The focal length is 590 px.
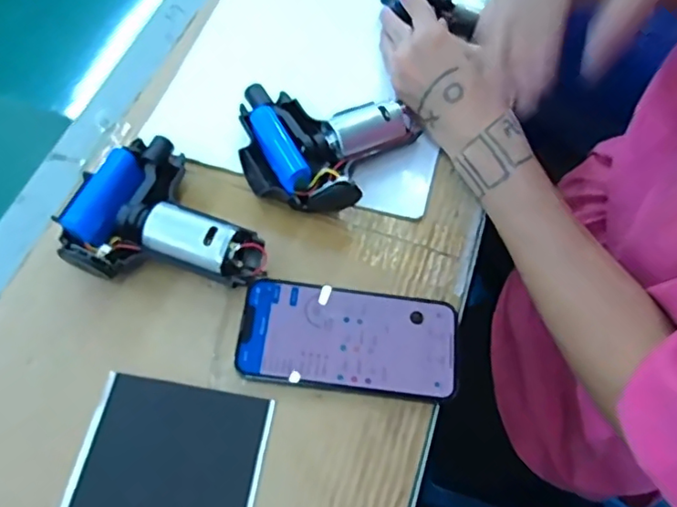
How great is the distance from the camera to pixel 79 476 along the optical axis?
34.5 centimetres

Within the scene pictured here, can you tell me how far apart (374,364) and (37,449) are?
8.32 inches

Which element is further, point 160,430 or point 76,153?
point 76,153

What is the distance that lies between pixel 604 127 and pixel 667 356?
0.428m

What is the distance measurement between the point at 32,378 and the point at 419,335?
25.0 centimetres

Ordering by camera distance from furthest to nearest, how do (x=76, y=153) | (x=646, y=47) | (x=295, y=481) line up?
(x=646, y=47) > (x=76, y=153) > (x=295, y=481)

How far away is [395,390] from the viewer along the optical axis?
376 millimetres

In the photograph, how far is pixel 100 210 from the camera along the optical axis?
40.0cm

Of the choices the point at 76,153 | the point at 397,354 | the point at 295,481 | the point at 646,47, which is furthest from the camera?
the point at 646,47

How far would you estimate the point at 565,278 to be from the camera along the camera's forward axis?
0.404 metres

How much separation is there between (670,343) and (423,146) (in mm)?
236

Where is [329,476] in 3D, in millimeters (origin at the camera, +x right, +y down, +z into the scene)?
(-5, 134, 354)

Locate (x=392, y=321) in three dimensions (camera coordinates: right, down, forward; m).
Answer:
(0.037, 0.046, 0.400)

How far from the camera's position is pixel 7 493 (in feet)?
1.121

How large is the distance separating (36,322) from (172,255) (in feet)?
0.326

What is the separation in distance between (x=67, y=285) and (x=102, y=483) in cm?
13.5

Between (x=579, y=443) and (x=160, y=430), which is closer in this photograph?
(x=160, y=430)

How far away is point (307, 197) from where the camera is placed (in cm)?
42.3

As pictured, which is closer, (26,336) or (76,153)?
(26,336)

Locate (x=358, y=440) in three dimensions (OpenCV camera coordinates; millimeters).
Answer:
(12, 116, 366)

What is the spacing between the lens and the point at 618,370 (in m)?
0.386

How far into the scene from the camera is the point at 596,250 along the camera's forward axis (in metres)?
0.406

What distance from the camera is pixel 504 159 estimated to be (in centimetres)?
42.9
